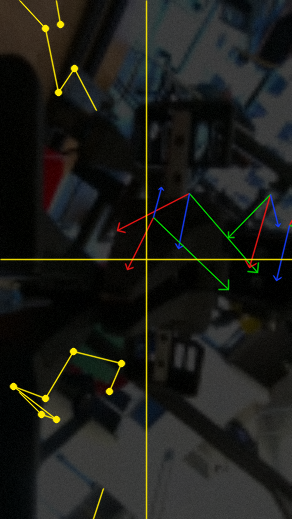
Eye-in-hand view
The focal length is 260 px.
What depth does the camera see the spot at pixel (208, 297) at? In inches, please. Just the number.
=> 6.0
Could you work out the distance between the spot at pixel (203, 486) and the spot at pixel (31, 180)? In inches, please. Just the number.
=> 135.2
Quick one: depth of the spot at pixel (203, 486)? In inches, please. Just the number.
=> 101.3
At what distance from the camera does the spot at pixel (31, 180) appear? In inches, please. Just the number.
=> 1.4
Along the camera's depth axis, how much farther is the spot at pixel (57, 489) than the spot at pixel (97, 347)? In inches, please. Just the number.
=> 95.3
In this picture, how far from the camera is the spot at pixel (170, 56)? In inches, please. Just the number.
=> 89.7
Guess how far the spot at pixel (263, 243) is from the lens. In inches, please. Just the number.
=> 6.7
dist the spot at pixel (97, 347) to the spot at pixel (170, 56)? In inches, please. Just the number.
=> 103.7
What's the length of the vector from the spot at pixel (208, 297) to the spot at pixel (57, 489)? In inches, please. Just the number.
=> 157.4
